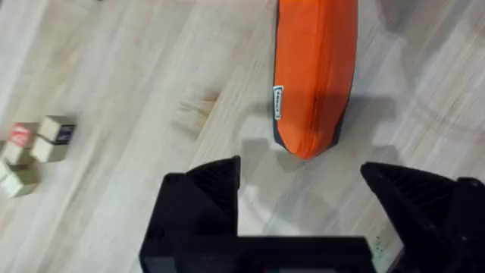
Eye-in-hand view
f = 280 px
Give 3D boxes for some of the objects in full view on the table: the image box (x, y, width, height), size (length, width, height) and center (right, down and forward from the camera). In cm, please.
small wooden block: [38, 116, 38, 29]; [3.9, 3.2, 3.0]; [-27.2, -1.3, 40.8] cm
small wooden block: [30, 136, 38, 27]; [4.0, 3.5, 2.9]; [-29.1, 2.0, 41.5] cm

